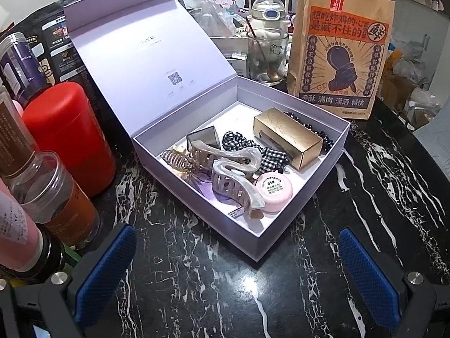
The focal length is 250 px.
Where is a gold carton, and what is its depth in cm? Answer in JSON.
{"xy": [286, 137], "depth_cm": 33.1}
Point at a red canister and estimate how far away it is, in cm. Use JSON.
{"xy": [70, 133], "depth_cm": 24.8}
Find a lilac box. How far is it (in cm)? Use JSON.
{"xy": [280, 225], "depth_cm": 25.2}
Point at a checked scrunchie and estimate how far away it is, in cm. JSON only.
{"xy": [269, 155], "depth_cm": 33.8}
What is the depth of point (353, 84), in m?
0.372
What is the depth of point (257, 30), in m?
0.505
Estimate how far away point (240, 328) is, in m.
0.201
